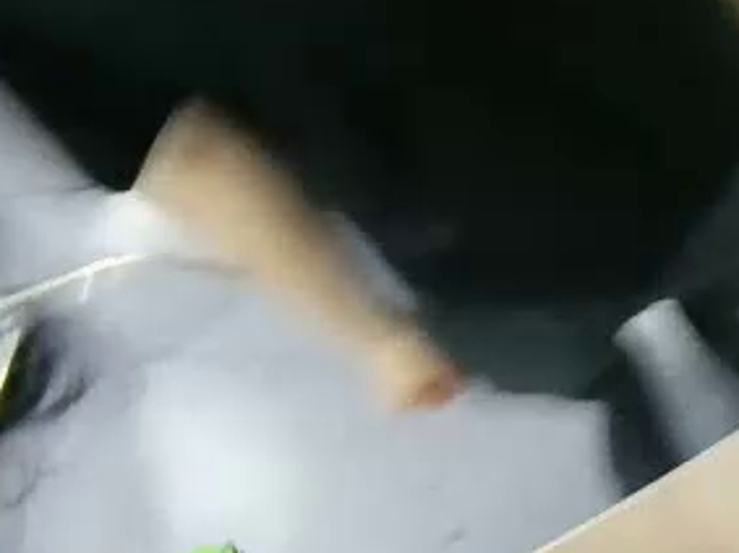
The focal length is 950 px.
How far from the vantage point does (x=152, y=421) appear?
5.888ft

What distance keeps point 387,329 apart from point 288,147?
250 mm

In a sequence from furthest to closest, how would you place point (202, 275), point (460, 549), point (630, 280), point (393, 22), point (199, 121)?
1. point (202, 275)
2. point (460, 549)
3. point (630, 280)
4. point (199, 121)
5. point (393, 22)

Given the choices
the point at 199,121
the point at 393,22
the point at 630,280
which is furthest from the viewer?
the point at 630,280

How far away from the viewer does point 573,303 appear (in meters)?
0.650

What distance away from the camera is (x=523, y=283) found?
61.0 cm

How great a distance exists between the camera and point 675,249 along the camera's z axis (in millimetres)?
626

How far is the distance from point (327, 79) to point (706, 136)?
25.0cm

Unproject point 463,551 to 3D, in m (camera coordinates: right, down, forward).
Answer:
(0.144, 0.438, 1.462)

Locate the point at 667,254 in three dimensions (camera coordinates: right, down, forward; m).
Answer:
(0.202, -0.015, 0.626)

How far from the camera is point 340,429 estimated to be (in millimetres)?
1621

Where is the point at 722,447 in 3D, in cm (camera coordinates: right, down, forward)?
(20.6, 10.2, 52.7)

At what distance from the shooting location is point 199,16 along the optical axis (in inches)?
16.09

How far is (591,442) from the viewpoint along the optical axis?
4.717 ft

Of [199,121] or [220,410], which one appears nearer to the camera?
[199,121]

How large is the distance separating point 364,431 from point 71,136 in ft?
3.890

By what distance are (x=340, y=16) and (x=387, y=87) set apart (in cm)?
5.1

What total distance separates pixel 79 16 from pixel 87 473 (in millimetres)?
1576

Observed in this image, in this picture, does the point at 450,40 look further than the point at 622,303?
No

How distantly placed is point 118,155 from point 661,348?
111.1 cm

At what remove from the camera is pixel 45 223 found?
209.4cm

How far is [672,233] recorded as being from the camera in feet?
2.005

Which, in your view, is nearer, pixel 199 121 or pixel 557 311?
pixel 199 121
